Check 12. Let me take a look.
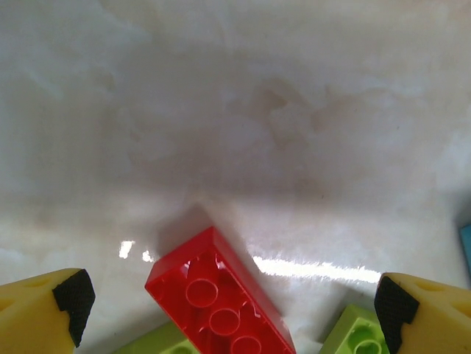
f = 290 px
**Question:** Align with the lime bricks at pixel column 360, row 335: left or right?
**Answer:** Compared with the jaws, the lime bricks at pixel column 360, row 335 are off to the right.

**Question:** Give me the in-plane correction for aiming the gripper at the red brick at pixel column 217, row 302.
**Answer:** Lining the jaws up with the red brick at pixel column 217, row 302 requires a translation of 6 millimeters to the left and 24 millimeters down.

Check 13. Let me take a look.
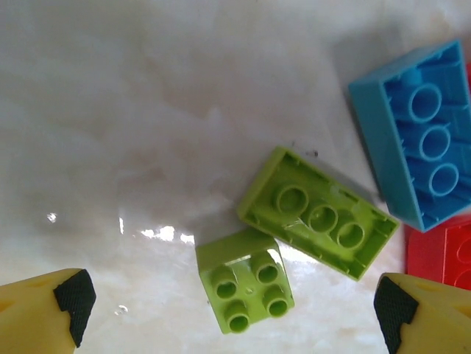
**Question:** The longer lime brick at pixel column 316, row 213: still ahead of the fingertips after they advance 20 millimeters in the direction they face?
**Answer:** Yes.

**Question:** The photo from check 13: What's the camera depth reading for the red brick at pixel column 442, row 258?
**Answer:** From the lens, the red brick at pixel column 442, row 258 is about 121 millimeters away.

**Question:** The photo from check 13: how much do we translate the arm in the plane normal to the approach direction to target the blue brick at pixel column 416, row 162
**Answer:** In the wrist camera view, aligning the jaws with the blue brick at pixel column 416, row 162 takes a move of 73 millimeters to the right and 28 millimeters up.

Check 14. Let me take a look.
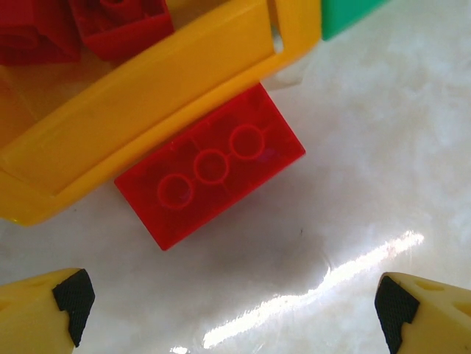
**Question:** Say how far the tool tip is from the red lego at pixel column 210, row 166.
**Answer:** Measured from the fingertips, the red lego at pixel column 210, row 166 is 43 millimeters away.

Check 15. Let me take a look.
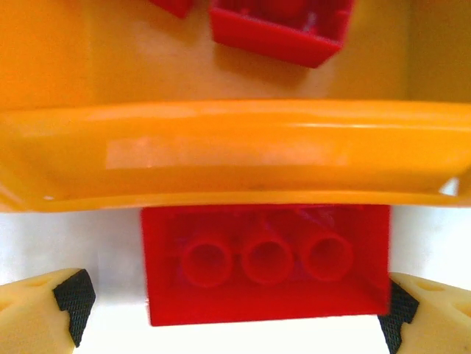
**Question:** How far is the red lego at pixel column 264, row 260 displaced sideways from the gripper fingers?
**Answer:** Lining my fingers up with the red lego at pixel column 264, row 260 takes a sideways move of 9 millimeters to the right.

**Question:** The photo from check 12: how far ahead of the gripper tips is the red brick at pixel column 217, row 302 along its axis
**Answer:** Depth-wise, along the approach, the red brick at pixel column 217, row 302 lies in front of the fingers by 14 millimeters.

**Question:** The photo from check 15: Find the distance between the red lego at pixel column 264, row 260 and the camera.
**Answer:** The distance from the camera to the red lego at pixel column 264, row 260 is 80 millimeters.

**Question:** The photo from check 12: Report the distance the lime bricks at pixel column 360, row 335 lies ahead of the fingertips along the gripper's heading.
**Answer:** The forward distance from the fingertips along the gripper's pointing direction to the lime bricks at pixel column 360, row 335 is 18 millimeters.

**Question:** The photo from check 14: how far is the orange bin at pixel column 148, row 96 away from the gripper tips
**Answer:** The gap from the gripper tips to the orange bin at pixel column 148, row 96 is around 66 millimeters.

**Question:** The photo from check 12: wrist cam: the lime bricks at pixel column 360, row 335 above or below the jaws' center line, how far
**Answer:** Seen from the wrist camera, the lime bricks at pixel column 360, row 335 sit off the gripper axis vertically, at 50 millimeters down.

